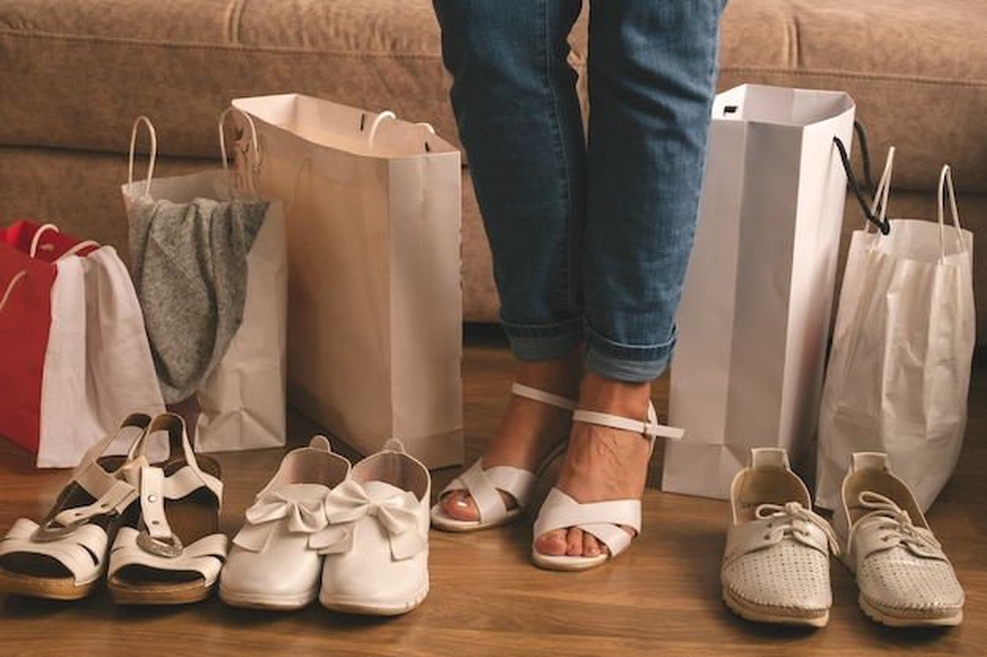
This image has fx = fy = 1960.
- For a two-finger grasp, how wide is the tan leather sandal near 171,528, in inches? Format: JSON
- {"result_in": 3.7}
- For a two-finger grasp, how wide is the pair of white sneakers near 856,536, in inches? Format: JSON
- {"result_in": 8.0}
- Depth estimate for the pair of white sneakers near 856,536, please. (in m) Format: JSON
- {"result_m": 1.783}
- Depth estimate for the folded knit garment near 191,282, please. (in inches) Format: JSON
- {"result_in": 79.2}
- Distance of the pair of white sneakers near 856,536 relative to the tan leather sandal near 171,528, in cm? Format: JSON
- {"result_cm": 62.7}
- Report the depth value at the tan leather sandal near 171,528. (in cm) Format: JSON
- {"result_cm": 180.3}
